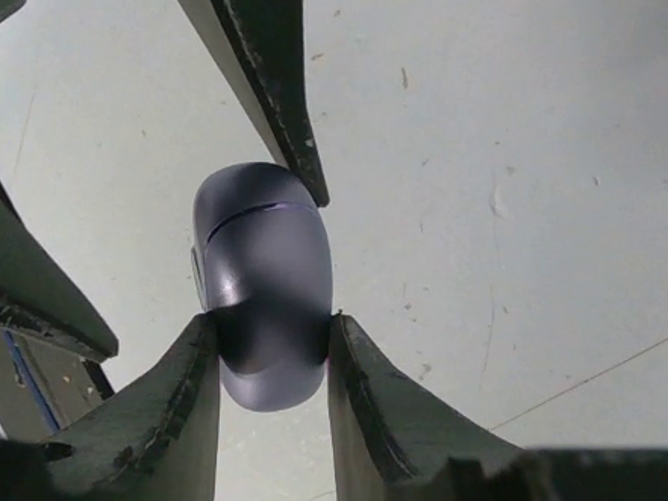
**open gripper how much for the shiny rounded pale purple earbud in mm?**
28

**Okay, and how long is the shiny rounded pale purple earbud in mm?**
56

